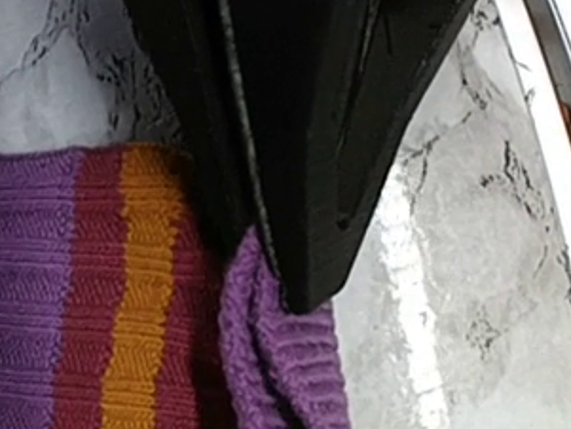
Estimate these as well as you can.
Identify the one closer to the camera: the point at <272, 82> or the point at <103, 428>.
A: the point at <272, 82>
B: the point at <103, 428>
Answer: A
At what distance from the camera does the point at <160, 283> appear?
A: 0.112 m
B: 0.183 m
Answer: A
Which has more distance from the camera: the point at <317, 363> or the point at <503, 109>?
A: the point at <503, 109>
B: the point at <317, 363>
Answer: A
